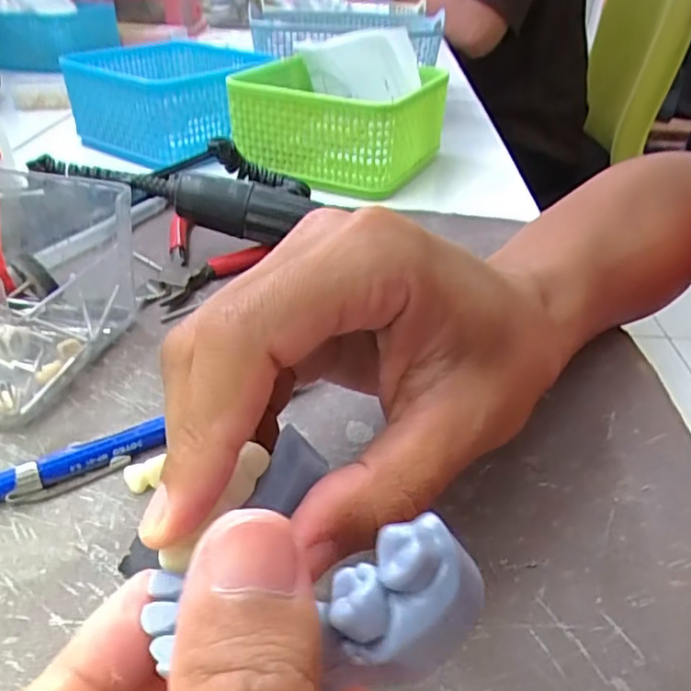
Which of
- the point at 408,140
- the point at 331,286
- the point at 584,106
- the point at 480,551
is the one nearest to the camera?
the point at 331,286

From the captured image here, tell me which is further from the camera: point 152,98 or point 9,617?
point 152,98

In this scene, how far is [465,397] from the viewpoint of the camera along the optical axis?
0.15 metres

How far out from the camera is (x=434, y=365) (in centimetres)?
15.4

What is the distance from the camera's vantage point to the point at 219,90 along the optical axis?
439 millimetres

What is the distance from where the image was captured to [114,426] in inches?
8.90

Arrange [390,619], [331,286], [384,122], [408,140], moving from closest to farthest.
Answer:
[390,619] → [331,286] → [384,122] → [408,140]

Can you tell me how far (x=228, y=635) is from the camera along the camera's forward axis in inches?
3.28

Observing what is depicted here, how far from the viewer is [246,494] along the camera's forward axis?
0.14m

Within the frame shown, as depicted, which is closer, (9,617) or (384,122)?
(9,617)

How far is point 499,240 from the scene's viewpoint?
0.37 m

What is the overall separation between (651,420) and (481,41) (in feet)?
3.36

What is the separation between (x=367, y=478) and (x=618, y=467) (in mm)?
121

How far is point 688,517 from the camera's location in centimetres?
19.7

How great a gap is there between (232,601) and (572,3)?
4.007 ft

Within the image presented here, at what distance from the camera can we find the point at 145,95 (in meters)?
0.42

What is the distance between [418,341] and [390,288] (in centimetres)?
1.9

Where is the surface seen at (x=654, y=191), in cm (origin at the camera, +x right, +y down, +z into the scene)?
(15.6, -7.8, 30.8)

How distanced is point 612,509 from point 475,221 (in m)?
0.23

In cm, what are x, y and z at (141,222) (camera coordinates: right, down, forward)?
(-12.5, -7.5, 37.4)

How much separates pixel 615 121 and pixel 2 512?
1.42m

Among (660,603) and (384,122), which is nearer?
(660,603)

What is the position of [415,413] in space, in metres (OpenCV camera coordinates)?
(0.017, 0.017, 0.150)
